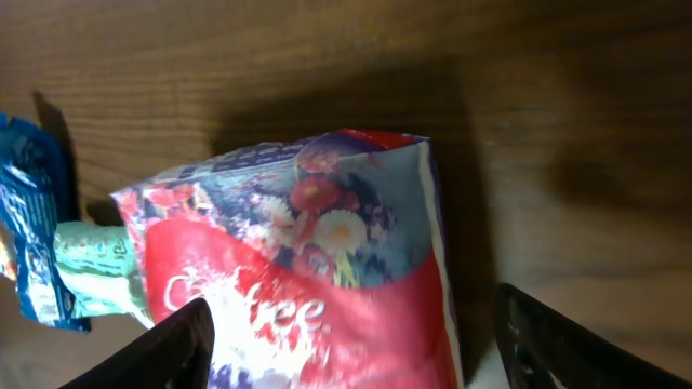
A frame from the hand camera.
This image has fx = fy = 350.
What depth would a depth sensor at the camera report for the spot at pixel (x=531, y=302)?
around 79 mm

Next, the distance between the spot at pixel (x=263, y=334) and the spot at pixel (x=90, y=366).
around 336 mm

Tell me if the spot at pixel (x=140, y=333) is nearer to the camera than 390 mm.
yes

Out of the spot at pixel (x=90, y=366) and the spot at pixel (x=527, y=204), which is closer in?
the spot at pixel (x=527, y=204)

the depth at the spot at pixel (x=185, y=244)?
around 128 mm

What's the range from the camera to the spot at pixel (x=651, y=327)?
around 116 mm

Estimate the real-world distance between the spot at pixel (x=651, y=327) and the spot at pixel (x=527, y=204).
around 56 mm

